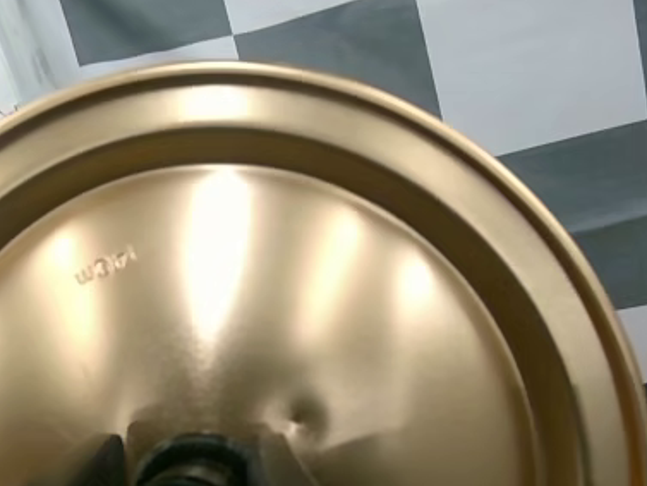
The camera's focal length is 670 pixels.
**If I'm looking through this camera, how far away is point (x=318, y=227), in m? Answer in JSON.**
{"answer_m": 0.146}

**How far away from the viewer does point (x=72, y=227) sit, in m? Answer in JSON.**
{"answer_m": 0.145}

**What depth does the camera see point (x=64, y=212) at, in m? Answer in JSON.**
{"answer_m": 0.146}

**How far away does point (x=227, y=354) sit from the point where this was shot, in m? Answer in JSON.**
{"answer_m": 0.140}

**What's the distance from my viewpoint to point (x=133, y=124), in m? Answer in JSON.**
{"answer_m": 0.145}

